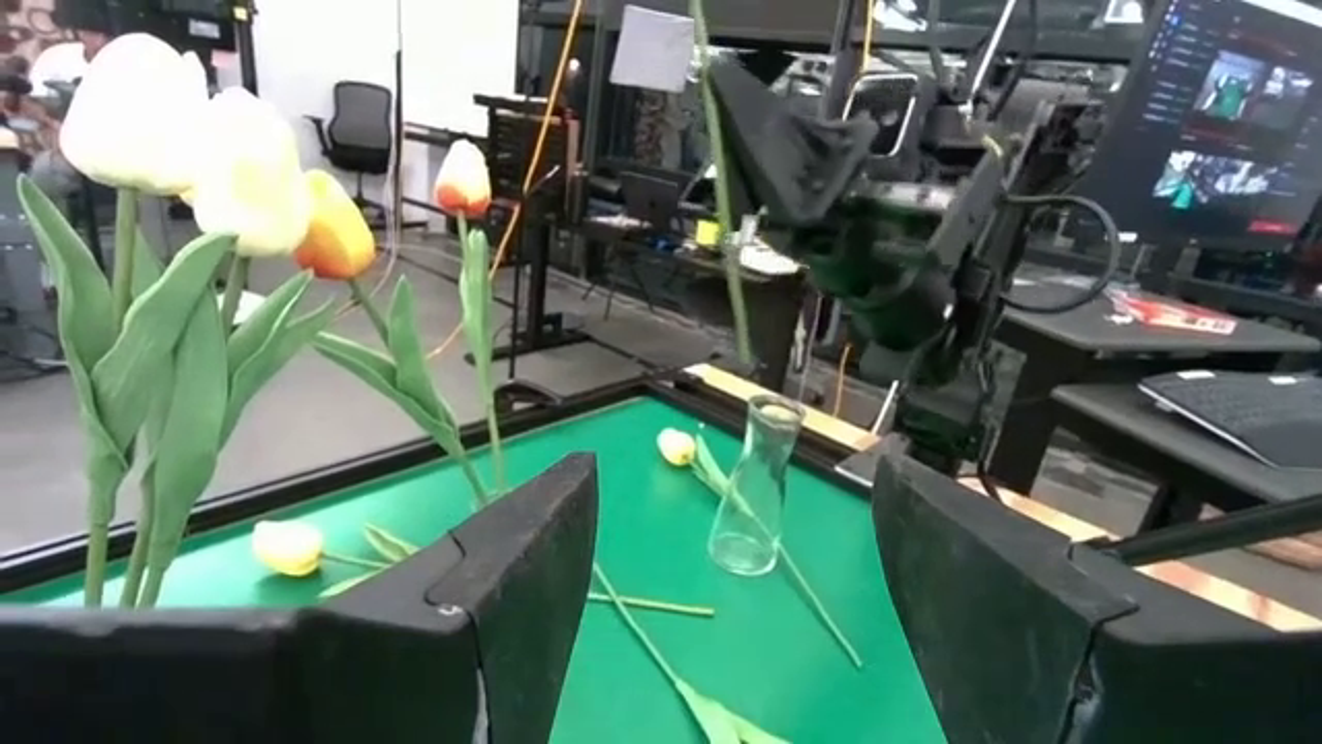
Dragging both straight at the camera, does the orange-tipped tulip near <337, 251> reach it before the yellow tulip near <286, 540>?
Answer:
yes
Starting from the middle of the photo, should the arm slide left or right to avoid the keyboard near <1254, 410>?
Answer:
left
